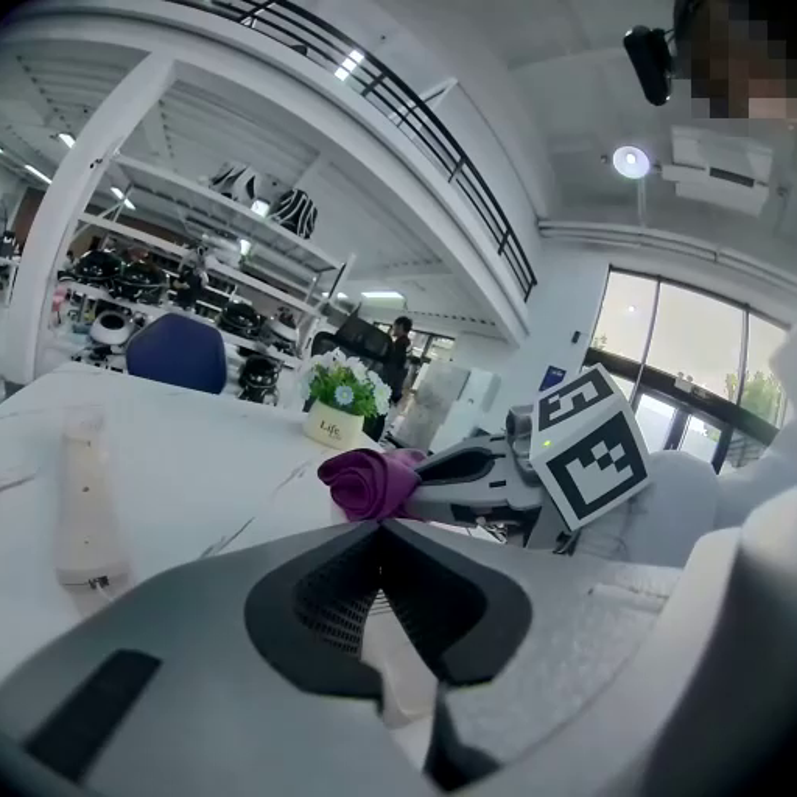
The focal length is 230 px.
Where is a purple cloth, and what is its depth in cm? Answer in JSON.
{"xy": [371, 486], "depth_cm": 17.8}
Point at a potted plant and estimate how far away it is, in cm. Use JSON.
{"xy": [346, 391], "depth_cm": 42.7}
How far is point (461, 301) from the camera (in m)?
3.746
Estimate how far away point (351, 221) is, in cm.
262.7
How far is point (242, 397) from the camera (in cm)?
167.7
